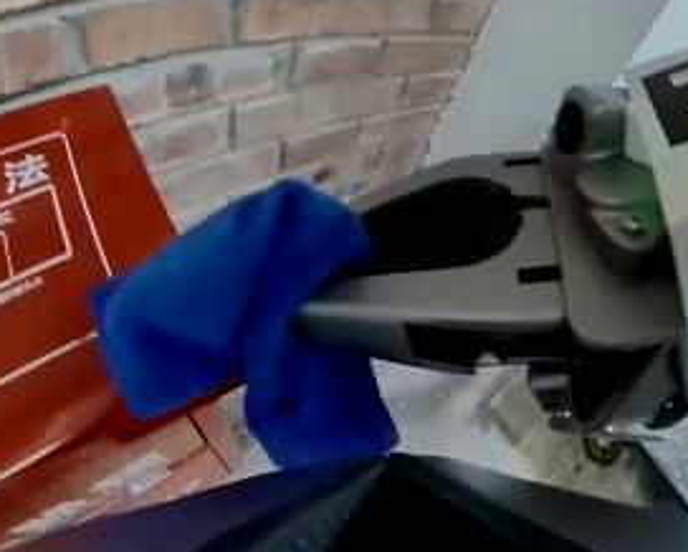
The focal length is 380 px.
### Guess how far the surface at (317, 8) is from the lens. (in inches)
12.4 inches

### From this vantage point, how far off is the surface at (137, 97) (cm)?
28.2 centimetres

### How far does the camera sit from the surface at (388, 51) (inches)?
16.2 inches

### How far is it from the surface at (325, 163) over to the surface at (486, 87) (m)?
0.267 metres

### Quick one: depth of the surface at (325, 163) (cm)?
51.5 centimetres

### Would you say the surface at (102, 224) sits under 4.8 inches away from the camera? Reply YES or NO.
NO

